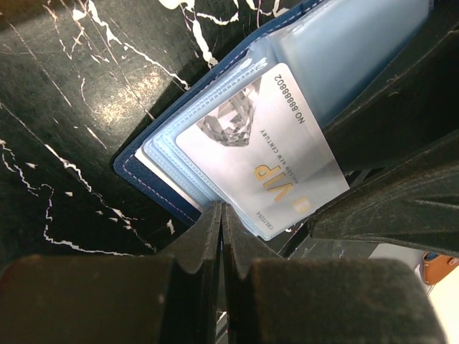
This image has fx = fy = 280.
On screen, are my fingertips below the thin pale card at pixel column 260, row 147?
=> Yes.
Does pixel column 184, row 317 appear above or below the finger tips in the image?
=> In the image, pixel column 184, row 317 is below the finger tips.
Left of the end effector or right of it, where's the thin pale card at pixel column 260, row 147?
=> The answer is right.
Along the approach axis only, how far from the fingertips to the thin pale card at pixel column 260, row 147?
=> Around 0.9 cm forward.
